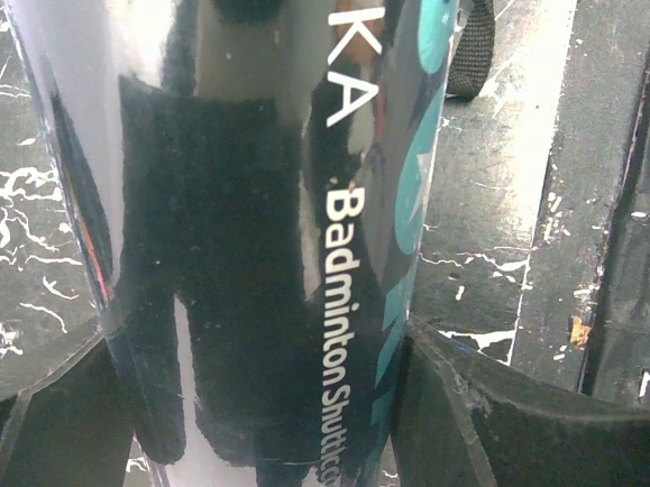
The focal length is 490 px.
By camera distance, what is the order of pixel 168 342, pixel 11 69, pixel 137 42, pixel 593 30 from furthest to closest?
1. pixel 11 69
2. pixel 593 30
3. pixel 168 342
4. pixel 137 42

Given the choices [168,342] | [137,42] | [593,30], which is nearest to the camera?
[137,42]

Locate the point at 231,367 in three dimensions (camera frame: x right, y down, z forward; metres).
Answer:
(-0.015, 0.020, 0.076)

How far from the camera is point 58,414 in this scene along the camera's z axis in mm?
58

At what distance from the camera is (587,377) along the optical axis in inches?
9.46

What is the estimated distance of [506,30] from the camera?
234 mm

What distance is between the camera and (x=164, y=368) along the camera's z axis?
0.080 meters

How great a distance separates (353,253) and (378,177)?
0.038 feet

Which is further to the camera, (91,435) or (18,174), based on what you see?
(18,174)

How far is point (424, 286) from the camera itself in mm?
246

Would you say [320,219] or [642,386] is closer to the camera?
[320,219]

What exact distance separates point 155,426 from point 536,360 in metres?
0.200

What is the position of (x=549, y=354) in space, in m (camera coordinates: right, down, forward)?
(0.105, 0.052, 0.241)

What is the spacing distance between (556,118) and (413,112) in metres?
0.199

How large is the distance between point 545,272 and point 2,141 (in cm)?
32.1

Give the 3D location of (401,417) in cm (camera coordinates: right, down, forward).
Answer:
(1.1, 2.5, 7.1)

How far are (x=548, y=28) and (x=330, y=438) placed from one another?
8.48 inches

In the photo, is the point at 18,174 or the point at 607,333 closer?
the point at 607,333

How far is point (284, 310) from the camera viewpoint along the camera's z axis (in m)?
0.071

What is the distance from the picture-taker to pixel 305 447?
0.300 ft

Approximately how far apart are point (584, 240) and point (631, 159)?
40 millimetres

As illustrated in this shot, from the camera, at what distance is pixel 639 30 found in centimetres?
22.8

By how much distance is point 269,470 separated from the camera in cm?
9.2
